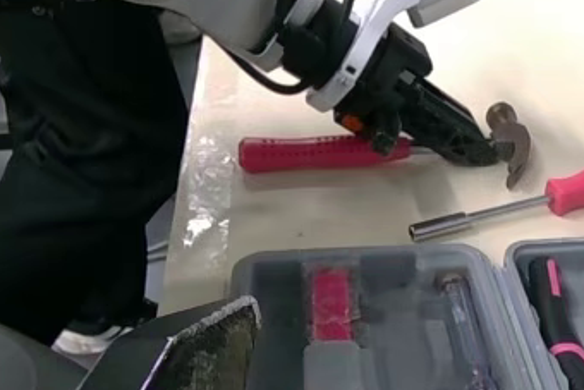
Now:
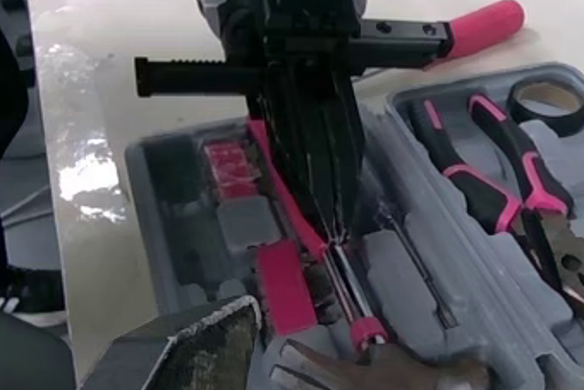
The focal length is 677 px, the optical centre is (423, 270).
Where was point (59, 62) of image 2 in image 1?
[203, 156]
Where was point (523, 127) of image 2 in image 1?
out of view
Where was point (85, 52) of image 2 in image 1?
[230, 150]
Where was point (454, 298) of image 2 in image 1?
out of view
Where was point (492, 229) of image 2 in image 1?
out of view
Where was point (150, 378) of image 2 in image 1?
on the gripper
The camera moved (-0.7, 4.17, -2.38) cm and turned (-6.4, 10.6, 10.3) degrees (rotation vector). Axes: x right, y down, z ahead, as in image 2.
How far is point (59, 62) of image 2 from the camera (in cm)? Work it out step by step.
In image 1: (203, 156)
Lens distortion: small
With the camera's turn undone = (203, 156) rotated by (6.4, -10.6, -10.3) degrees = (20, 121)
Shift in y = 121 − 62 = 59 px
Pixels from centre = 121 − 270 = -149 px
Depth = (focal length × move down − pixels from centre × move ahead) ÷ shift = (677 × 4.17 − (-149) × (-2.38)) ÷ 59 = (2823.09 − 354.62) ÷ 59 = 2468.47 ÷ 59 = 41.8 cm
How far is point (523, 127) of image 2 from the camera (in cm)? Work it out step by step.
In image 1: out of view, so can't triangulate
Depth ≈ 34.6 cm
